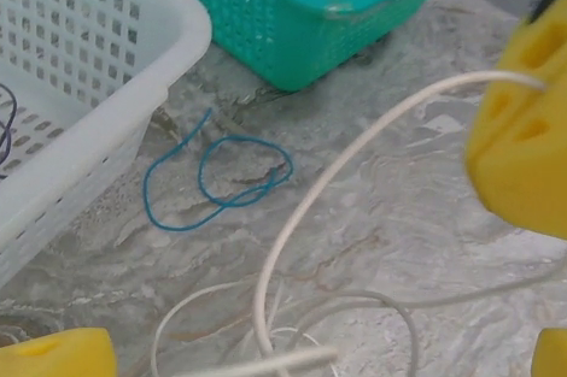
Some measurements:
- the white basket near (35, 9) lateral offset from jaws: Left: 165 millimeters.
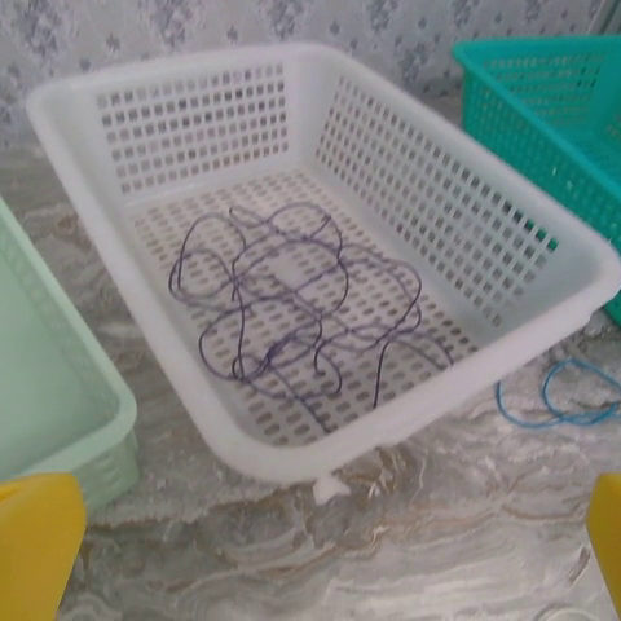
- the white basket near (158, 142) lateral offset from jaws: Left: 146 millimeters.
